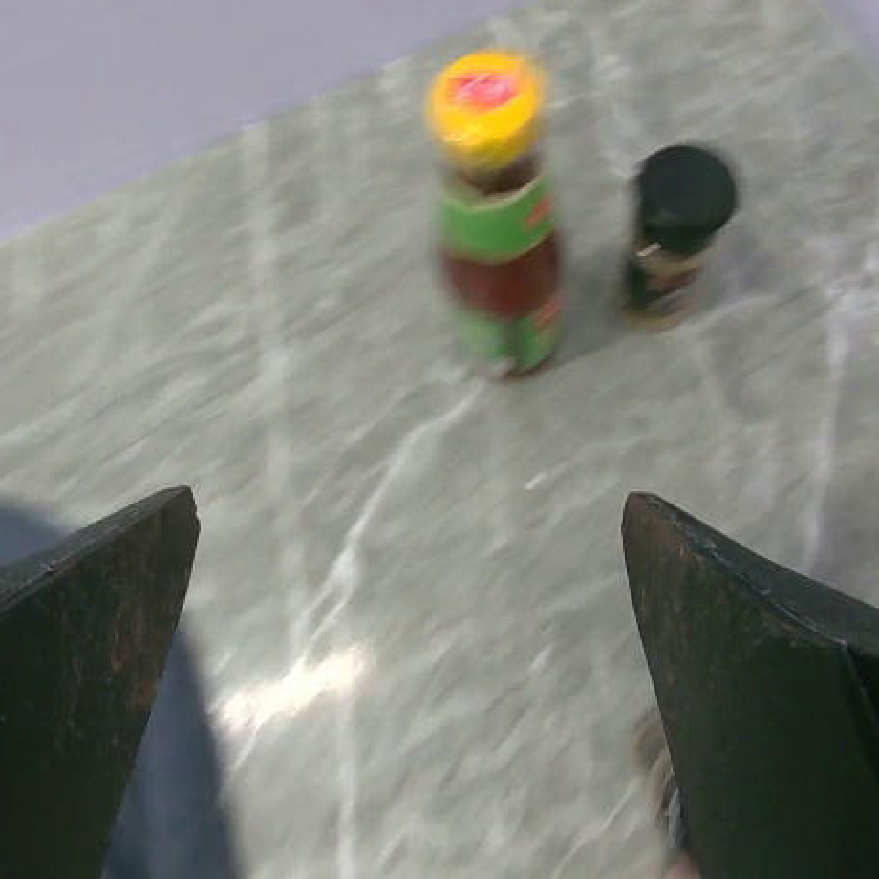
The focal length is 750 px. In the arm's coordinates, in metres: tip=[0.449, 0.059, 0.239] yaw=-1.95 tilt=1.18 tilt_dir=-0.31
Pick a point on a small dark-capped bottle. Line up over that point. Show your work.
Small dark-capped bottle: pixel (686, 190)
Where the gripper would land: (501, 590)
Error right in the image ~ 0.085 m
Error up in the image ~ 0.144 m
Image right, in the arm's axes = (cos(yaw), sin(yaw)) = (cos(-1.95), sin(-1.95)) = (-0.370, -0.929)
Image up, in the arm's axes = (-sin(yaw), cos(yaw)) = (0.929, -0.370)
Move = error right * image right + error up * image up = 0.085 * (-0.370, -0.929) + 0.144 * (0.929, -0.370) = (0.102, -0.132) m
Goal = tip + move = (0.449, 0.059) + (0.102, -0.132) = (0.551, -0.073) m
Length of the move = sqrt(0.102**2 + (-0.132)**2) = 0.167 m
Lined up already (within 0.02 m)? 0.167 >= 0.02, so no
